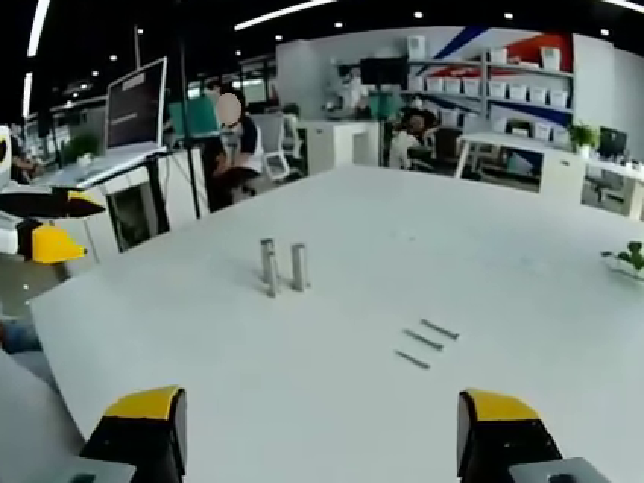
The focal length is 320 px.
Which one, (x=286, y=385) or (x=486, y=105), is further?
(x=486, y=105)

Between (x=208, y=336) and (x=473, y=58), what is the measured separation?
5954 millimetres

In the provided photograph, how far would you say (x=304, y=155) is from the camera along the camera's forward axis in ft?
12.631

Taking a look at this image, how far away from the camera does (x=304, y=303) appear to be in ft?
1.385

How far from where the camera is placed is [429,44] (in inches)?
188.69

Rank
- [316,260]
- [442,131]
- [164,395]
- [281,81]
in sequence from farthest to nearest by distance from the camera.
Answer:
[281,81] → [442,131] → [316,260] → [164,395]

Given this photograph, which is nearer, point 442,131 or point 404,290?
point 404,290

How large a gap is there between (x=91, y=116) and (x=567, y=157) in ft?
20.898

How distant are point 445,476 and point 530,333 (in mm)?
227

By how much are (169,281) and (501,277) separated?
0.537 metres

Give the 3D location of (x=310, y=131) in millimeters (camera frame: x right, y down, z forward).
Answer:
(-126, -1315, 3680)

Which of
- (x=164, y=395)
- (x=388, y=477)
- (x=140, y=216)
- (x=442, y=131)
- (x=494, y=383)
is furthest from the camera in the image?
(x=442, y=131)

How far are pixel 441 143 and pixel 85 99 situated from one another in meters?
5.907

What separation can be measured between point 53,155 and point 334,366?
4550 mm

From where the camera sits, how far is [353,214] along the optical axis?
0.734 meters

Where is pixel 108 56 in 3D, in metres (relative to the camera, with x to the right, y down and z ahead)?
(-3.514, -3.149, 3.835)

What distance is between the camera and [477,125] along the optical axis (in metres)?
4.661

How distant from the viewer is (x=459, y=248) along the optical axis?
0.556 meters

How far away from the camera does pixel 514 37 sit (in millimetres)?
3903

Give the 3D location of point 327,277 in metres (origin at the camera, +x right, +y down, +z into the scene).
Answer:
(0.008, 0.054, 0.482)

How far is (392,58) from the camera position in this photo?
3.609m

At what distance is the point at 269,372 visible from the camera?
1.005 feet

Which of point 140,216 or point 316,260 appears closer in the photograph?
point 316,260
